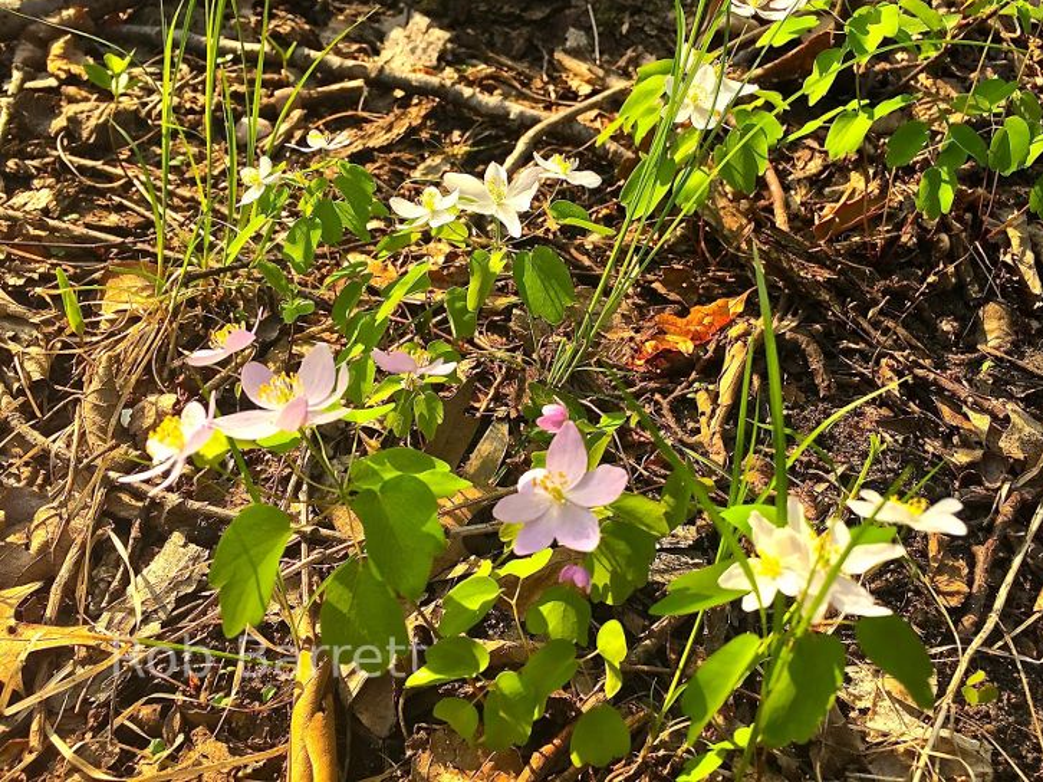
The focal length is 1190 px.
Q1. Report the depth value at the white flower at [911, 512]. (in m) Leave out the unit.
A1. 0.163

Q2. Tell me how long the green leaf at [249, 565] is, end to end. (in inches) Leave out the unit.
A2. 0.8

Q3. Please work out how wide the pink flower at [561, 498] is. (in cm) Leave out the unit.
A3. 1.8

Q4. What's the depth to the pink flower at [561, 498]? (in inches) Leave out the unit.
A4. 6.8

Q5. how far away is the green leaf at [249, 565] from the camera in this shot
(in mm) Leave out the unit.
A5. 163

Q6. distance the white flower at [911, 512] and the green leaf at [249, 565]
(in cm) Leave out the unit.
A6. 9.1

